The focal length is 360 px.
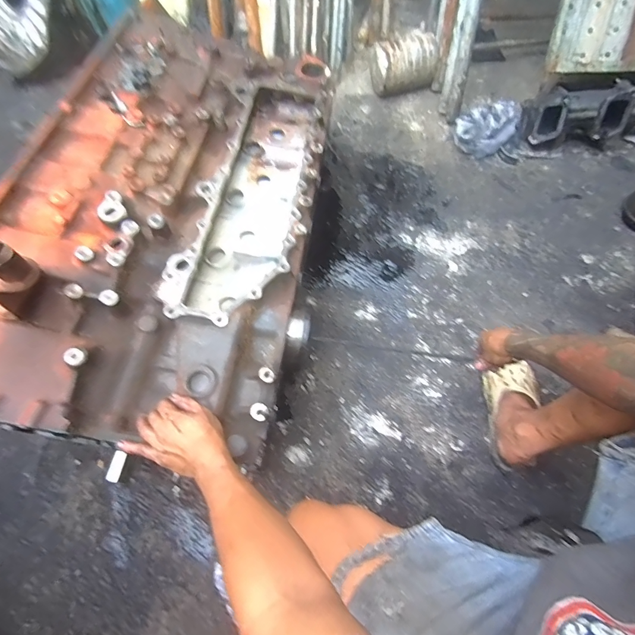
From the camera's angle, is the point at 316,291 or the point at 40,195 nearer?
the point at 40,195

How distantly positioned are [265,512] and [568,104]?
124.9 cm

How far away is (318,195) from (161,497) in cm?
89.1

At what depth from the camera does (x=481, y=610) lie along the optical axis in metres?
0.413

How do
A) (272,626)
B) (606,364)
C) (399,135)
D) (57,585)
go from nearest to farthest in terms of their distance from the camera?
(272,626) → (606,364) → (57,585) → (399,135)

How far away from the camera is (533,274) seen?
0.907 m

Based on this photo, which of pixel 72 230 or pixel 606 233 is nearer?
pixel 72 230

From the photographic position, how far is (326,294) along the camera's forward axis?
0.950 meters

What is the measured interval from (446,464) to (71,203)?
0.873m

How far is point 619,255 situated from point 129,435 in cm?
115.1

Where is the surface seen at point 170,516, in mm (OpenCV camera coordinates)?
(-302, 411, 738)

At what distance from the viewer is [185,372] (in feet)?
1.834

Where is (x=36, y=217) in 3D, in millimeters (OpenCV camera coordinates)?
(-482, -171, 615)

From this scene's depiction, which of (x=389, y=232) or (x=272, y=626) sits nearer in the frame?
(x=272, y=626)

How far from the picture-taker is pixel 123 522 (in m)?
0.740

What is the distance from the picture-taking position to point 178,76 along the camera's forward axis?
834 mm

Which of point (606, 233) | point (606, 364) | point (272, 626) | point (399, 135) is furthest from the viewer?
point (399, 135)

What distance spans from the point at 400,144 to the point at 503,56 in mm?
558

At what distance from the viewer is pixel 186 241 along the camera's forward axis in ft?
2.251

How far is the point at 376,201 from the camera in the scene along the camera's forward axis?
107.8cm

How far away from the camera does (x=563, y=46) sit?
109.6cm

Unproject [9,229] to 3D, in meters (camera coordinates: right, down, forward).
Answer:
(-0.506, -0.145, 0.590)

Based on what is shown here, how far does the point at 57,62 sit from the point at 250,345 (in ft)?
5.470
